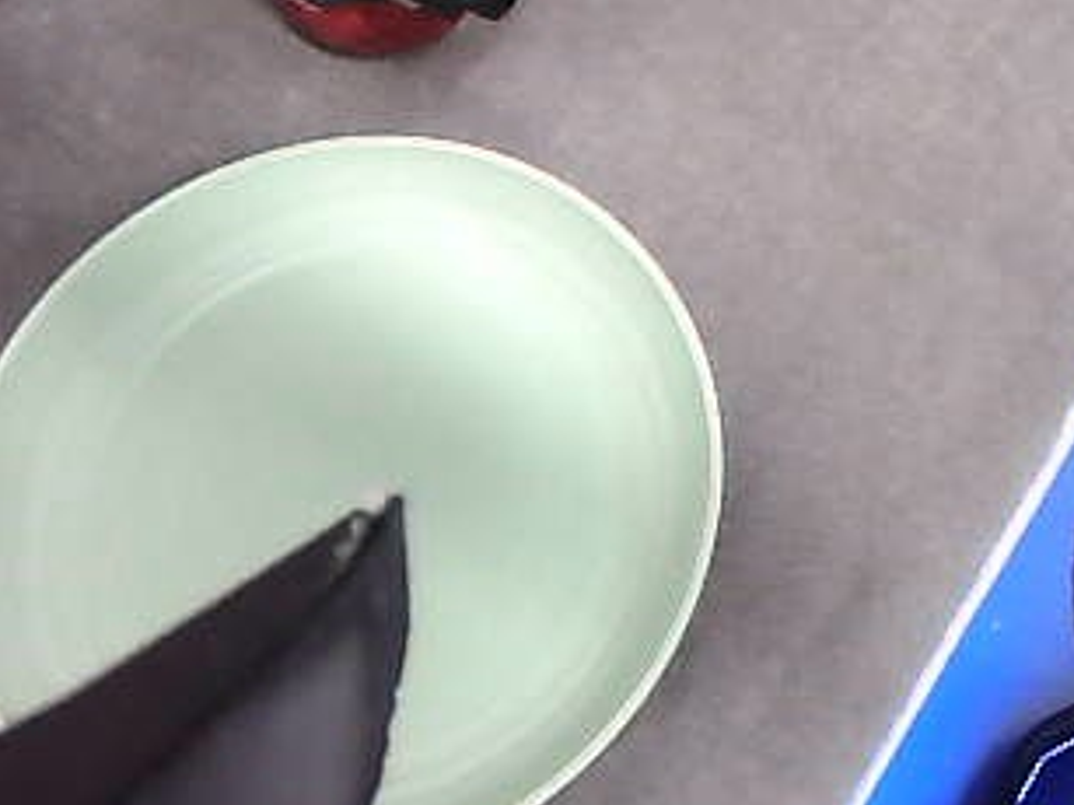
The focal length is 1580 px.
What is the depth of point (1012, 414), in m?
0.444
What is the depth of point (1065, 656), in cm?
117.1
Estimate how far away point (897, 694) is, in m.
0.414
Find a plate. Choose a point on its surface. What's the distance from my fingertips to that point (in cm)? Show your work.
Where the fingertips would meet: at (745, 543), depth ≈ 13.3 cm
Plate: at (344, 323), depth ≈ 45.3 cm
Ahead = object depth − fingertip depth = 45.3 − 13.3 = 32.0 cm
Right of the fingertips ≈ -11.5 cm
Down from the fingertips ≈ 0.2 cm
Total distance = √(ahead² + right² + down²) = √(32.0² + (-11.5)² + 0.2²) = 34.0 cm
